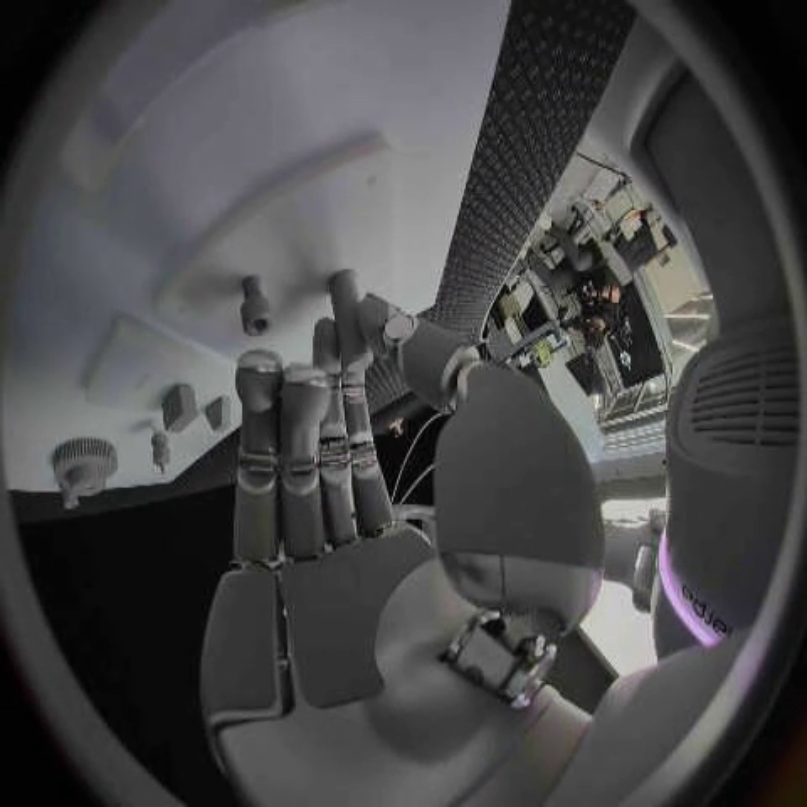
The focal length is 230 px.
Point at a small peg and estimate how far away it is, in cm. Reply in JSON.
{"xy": [254, 305], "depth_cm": 7.6}
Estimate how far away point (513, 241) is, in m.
0.191
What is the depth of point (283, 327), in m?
0.128
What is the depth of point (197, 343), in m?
0.091
